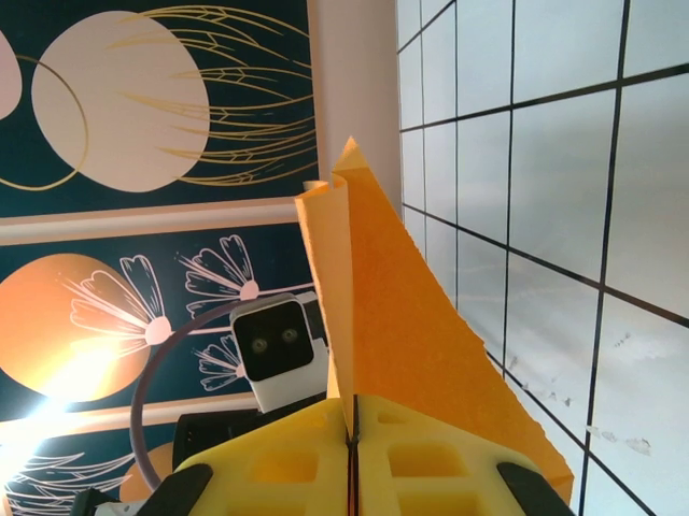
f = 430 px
- what is distance of pixel (132, 344) to the camera
Tell me briefly.
- Depth: 28.4 in.
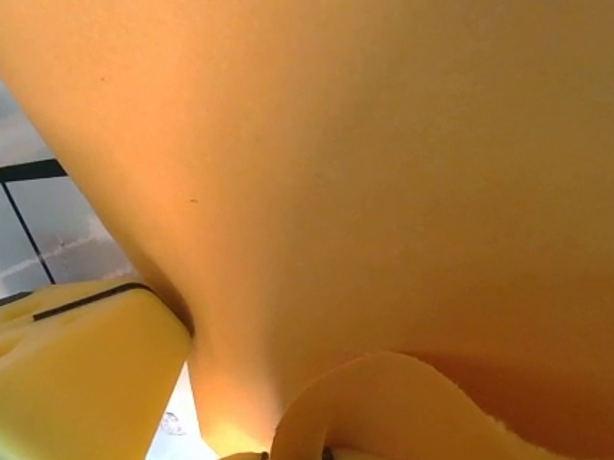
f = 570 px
- what is distance of pixel (250, 68) to the camera
Tell me briefly.
- Depth: 2.7 in.
